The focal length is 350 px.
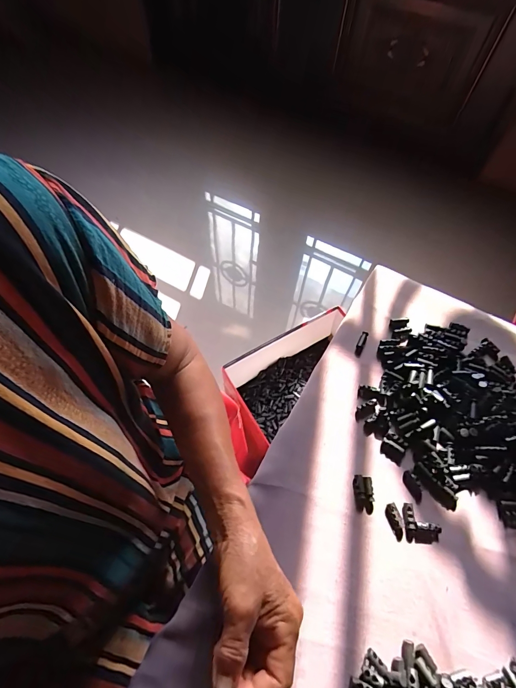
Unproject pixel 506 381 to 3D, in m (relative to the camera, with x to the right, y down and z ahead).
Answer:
(0.296, 0.044, 0.413)

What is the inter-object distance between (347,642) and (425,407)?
23.6 centimetres

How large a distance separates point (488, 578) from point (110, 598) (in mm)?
359

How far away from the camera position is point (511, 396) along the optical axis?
1.306ft

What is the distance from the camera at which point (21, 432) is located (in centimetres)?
20.2

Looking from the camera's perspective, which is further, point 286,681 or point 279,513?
point 279,513

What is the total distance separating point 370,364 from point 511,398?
0.516 feet

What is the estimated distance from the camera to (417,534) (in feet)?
1.124

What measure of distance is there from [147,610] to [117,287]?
16.27 inches

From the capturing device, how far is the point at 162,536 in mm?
414

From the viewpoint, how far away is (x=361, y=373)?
0.429 meters

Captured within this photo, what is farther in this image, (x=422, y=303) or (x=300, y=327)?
(x=300, y=327)

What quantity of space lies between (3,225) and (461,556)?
1.476 ft

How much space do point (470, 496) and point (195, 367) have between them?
317mm

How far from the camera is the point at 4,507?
0.208 metres

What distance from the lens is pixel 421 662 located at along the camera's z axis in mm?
292

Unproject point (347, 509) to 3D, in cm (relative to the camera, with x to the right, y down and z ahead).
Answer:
(9.2, 17.0, 35.6)

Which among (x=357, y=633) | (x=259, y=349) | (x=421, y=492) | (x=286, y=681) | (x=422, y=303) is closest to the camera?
(x=286, y=681)

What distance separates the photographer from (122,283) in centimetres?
24.7

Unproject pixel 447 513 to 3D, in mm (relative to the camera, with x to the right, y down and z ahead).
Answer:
(193, 173, 354)

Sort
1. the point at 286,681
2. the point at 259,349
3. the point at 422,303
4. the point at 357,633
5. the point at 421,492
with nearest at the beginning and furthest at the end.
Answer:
the point at 286,681
the point at 357,633
the point at 421,492
the point at 422,303
the point at 259,349

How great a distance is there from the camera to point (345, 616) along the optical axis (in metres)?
0.314

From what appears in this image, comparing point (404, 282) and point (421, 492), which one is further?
point (404, 282)
